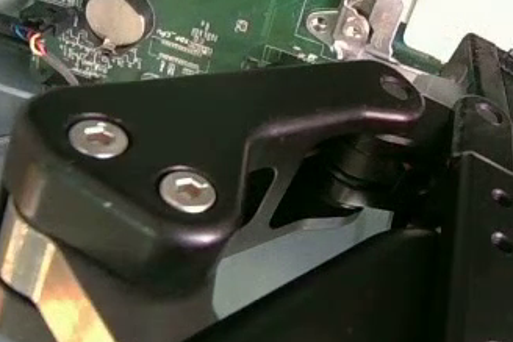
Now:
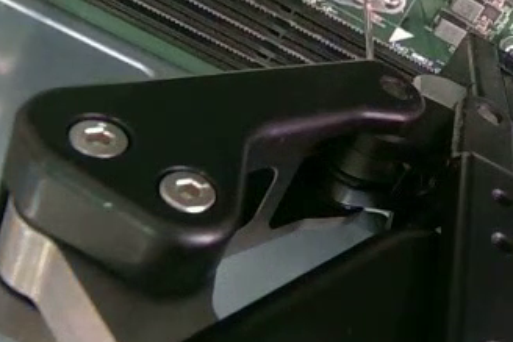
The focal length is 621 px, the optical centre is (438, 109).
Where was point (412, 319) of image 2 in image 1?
on the gripper
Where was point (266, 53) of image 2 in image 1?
hidden
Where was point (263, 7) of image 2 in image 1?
hidden
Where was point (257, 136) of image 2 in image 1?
on the gripper
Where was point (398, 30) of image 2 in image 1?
out of view
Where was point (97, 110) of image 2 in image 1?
on the gripper
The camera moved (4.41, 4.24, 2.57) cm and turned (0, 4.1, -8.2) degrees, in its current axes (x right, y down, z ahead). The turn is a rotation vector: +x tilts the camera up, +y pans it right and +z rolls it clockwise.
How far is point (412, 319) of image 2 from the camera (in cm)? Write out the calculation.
Match in image 1: it moves with the camera, so can't triangulate
Depth by eye ≈ 7.3 cm
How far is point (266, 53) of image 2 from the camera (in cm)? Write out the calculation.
Match in image 1: hidden, so can't triangulate
Depth by eye ≈ 22.0 cm
